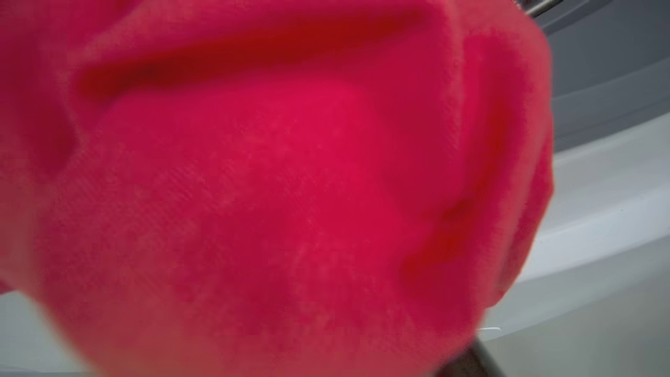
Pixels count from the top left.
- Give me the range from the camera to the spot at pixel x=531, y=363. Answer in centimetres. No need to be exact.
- Around 35 centimetres
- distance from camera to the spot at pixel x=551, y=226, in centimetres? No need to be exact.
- Around 14 centimetres
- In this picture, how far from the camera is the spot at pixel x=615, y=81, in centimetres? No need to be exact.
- Around 8 centimetres
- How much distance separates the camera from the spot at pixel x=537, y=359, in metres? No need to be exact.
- Around 0.35 metres
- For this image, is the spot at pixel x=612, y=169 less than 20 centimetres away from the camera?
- Yep
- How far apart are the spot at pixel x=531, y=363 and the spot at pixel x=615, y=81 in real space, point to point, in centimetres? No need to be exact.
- Around 43 centimetres
